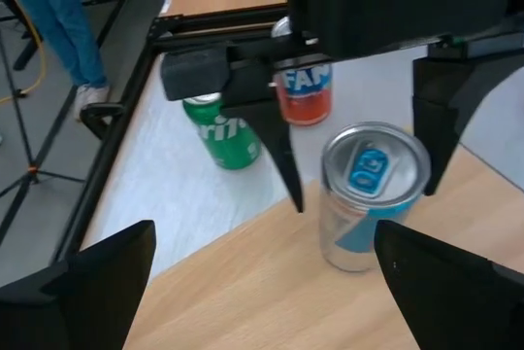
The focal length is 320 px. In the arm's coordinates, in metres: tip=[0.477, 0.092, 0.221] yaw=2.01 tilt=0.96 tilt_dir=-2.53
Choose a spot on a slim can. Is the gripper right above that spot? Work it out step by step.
Slim can: pixel (376, 157)
Going straight down, the gripper lands at: (299, 320)
Offset right in the image: about 0.058 m
Offset up in the image: about 0.061 m
Image right, in the arm's axes = (cos(yaw), sin(yaw)) = (cos(2.01), sin(2.01)) = (-0.425, 0.905)
Image up, in the arm's axes = (-sin(yaw), cos(yaw)) = (-0.905, -0.425)
Move = offset right * image right + offset up * image up = 0.058 * (-0.425, 0.905) + 0.061 * (-0.905, -0.425) = (-0.080, 0.027) m
New position = tip + move = (0.477, 0.092) + (-0.080, 0.027) = (0.397, 0.119) m
Length of the move = sqrt((-0.080)^2 + 0.027^2) = 0.084 m
Lined up (within 0.02 m)? 0.084 >= 0.02, so no
